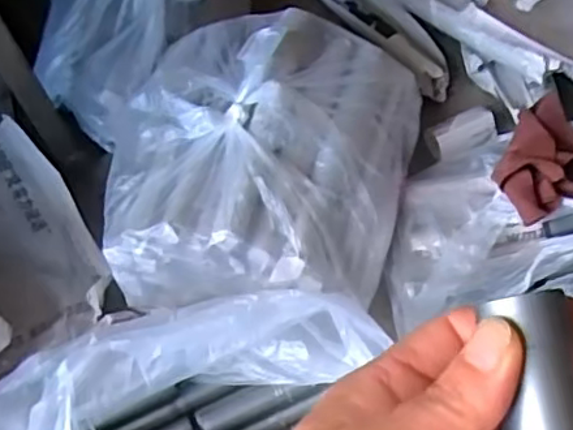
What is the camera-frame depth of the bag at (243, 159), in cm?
72.3
